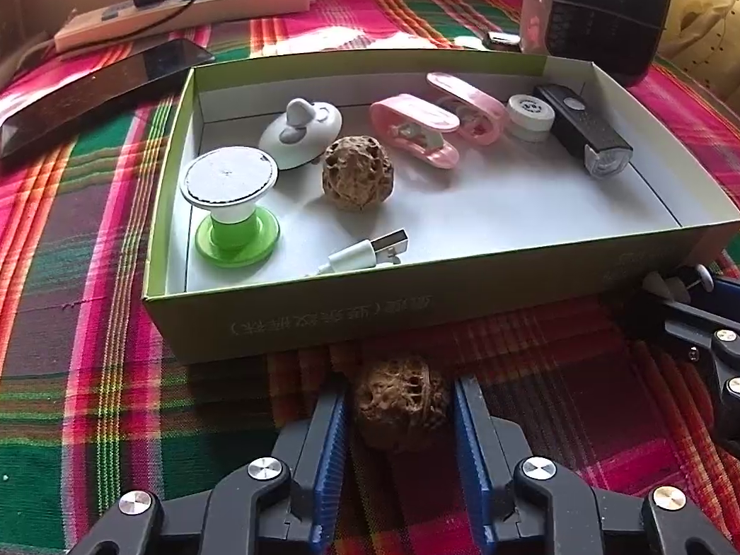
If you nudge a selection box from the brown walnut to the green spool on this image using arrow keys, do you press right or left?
Left
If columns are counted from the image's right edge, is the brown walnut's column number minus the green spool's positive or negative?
Negative
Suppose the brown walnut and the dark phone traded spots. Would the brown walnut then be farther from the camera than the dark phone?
Yes
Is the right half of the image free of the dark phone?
Yes
